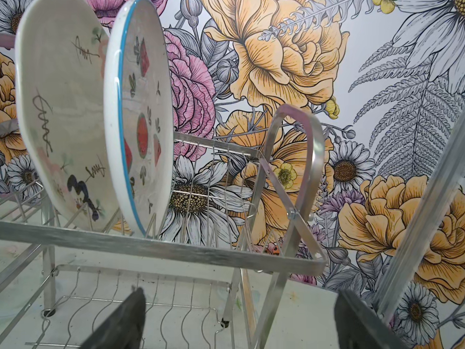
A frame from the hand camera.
the cream plate at (63, 109) distance along gripper axis (m) = 0.142
the cream plate at (63, 109) left/right of gripper = left
the rack at (124, 240) horizontal offset from tool tip (m; count right as positive) = -0.067
forward gap from the gripper tips along the gripper's axis to the rack at (124, 240) (m) = 0.050
wrist image vertical delta from the gripper axis to the cream plate at (63, 109) (m; count up as positive) = 0.033
